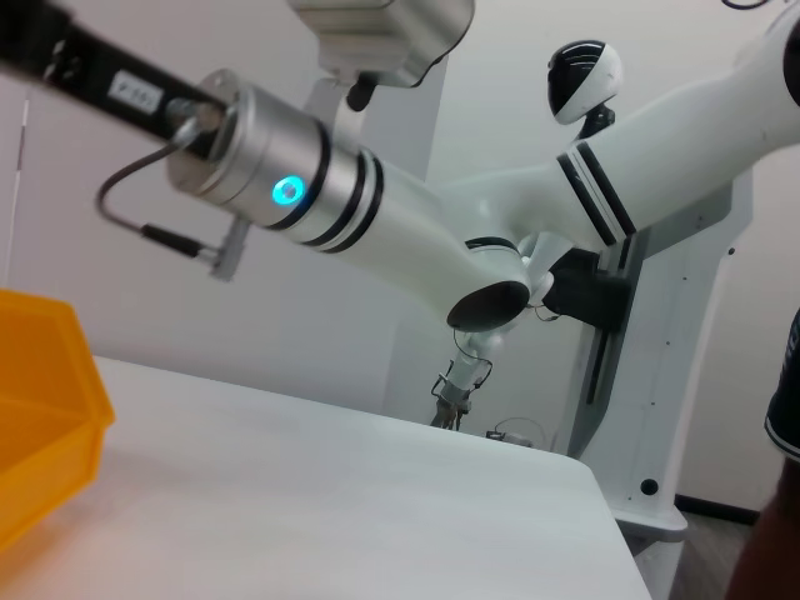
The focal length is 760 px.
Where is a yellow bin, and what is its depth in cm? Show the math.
Pixel: (56, 413)
Endpoints: (56, 301), (56, 506)
Apparent span = 506 - 301 = 205 px
Actual span ≈ 11.2 cm
Depth = focal length × actual span / apparent span = 760 × 11.2 / 205 = 41.5 cm
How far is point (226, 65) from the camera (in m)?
0.750
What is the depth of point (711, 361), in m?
2.922
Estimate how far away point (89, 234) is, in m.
0.775
